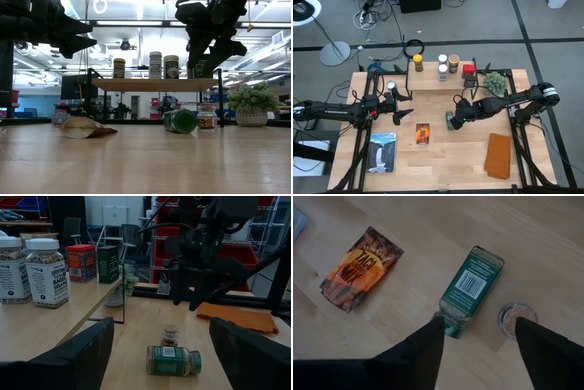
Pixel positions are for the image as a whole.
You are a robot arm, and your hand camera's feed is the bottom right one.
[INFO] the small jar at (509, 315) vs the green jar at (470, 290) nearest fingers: green jar
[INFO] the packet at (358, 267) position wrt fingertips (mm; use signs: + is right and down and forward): [-171, -1, +166]
